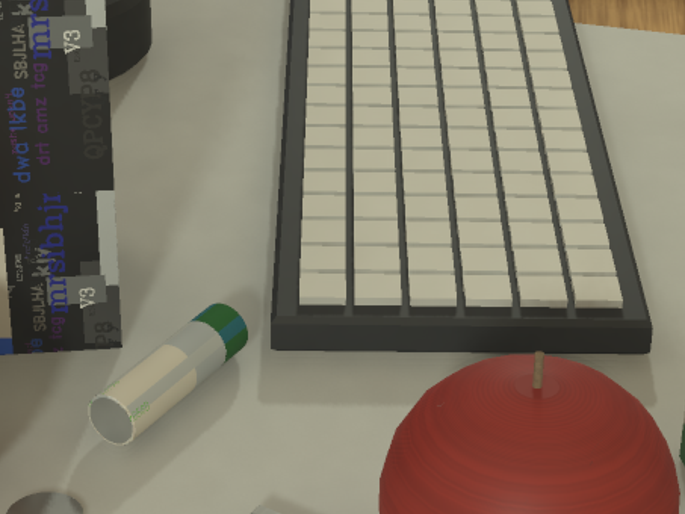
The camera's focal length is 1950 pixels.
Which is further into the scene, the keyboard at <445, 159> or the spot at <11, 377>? the keyboard at <445, 159>
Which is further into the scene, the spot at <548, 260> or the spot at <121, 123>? the spot at <121, 123>
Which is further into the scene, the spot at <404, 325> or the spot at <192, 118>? the spot at <192, 118>
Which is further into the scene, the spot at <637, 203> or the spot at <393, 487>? the spot at <637, 203>
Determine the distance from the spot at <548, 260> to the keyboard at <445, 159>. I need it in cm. roughly 8.9 centimetres
